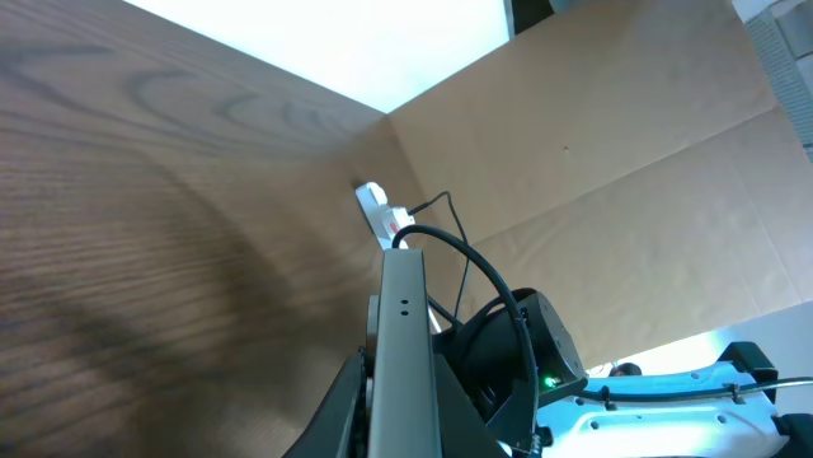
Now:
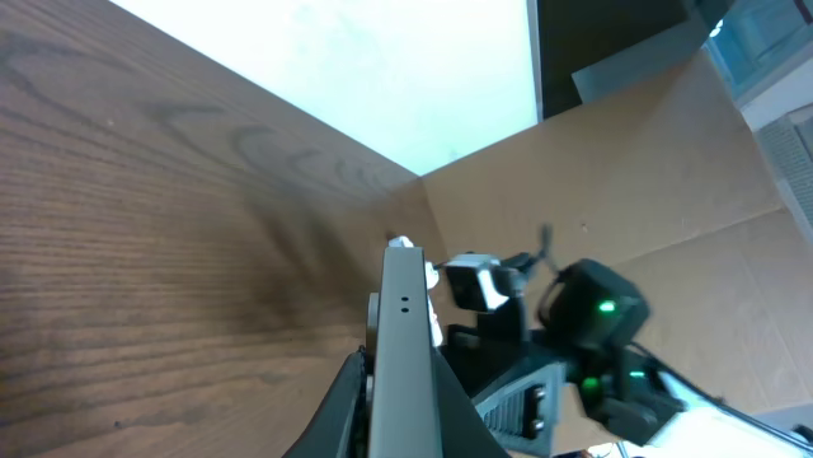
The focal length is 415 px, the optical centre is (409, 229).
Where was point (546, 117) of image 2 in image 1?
[519, 32]
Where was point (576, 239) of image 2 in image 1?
[559, 165]
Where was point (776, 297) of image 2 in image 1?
[767, 203]
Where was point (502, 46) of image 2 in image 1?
out of view
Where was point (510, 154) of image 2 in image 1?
[482, 79]
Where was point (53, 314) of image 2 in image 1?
out of view
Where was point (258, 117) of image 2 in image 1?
[168, 59]
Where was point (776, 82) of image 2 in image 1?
out of view
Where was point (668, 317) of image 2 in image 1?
[658, 236]
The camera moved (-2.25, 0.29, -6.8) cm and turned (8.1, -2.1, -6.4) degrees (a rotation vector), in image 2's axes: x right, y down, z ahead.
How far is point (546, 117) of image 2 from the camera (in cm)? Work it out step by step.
Match in image 1: (519, 32)
Lens distortion: small
Without the rotation = (519, 32) rotated by (-8.1, 2.1, 6.4) degrees = (547, 111)
Shift in y = 111 − 117 = -6 px, too small to triangulate
Depth ≈ 111.6 cm
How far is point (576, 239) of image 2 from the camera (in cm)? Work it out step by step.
Match in image 1: (559, 165)
Lens distortion: small
Without the rotation = (559, 165) rotated by (-8.1, 2.1, 6.4) degrees = (578, 242)
Shift in y = 242 − 239 = 3 px, too small to triangulate
Depth ≈ 105.8 cm
